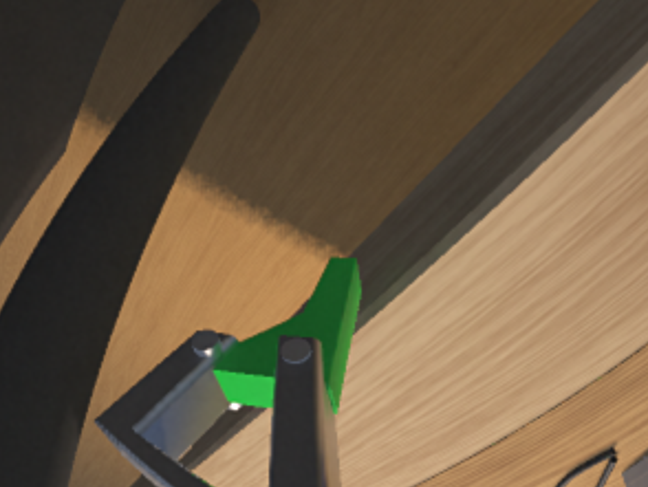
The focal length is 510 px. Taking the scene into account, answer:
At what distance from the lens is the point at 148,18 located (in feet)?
2.865

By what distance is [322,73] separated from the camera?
92.8cm

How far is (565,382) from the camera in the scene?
14.8 centimetres

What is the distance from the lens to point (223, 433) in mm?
185

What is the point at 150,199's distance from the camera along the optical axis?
0.463 m

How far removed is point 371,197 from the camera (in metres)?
1.124

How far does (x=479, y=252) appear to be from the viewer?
10.8cm

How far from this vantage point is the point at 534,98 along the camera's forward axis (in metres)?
0.098

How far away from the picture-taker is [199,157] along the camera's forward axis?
1.084m
